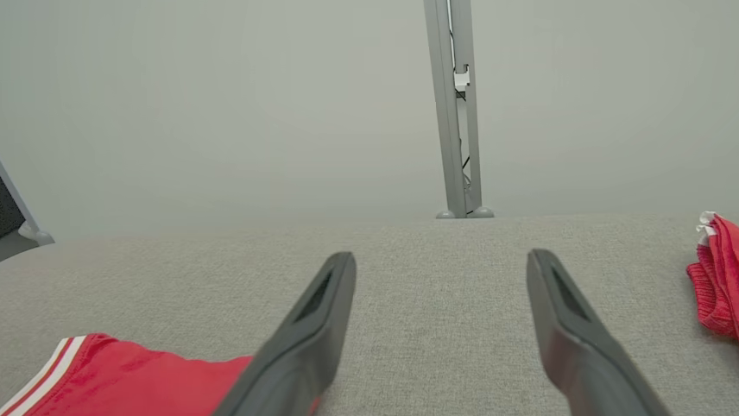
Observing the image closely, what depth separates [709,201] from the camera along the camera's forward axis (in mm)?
672

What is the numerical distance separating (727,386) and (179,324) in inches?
16.41

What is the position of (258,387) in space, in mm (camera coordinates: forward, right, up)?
(72, -18, -29)

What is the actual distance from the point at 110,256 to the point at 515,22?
66.1 cm

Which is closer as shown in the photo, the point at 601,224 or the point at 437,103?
the point at 601,224

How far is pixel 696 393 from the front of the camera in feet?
0.739

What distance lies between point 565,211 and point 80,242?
784mm

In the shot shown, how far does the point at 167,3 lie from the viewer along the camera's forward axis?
79.7 centimetres

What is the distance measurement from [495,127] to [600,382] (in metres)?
0.713

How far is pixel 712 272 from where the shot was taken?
0.928ft

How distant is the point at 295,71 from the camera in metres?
0.785

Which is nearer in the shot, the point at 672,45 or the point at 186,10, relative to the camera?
the point at 672,45

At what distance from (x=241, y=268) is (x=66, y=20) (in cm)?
69.9

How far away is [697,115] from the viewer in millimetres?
626

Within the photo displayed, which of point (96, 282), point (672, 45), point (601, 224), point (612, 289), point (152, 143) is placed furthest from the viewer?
point (152, 143)

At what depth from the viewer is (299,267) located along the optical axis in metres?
0.449

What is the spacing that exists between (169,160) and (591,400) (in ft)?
3.219

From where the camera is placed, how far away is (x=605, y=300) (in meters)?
0.310

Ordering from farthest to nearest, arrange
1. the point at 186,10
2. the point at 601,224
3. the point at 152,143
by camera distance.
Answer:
the point at 152,143
the point at 186,10
the point at 601,224

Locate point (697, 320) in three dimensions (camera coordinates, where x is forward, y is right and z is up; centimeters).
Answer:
(27.5, 23.8, -8.2)

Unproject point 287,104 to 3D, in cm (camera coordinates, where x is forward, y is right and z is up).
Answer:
(81.4, -14.6, 18.7)

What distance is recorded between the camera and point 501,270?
374 mm
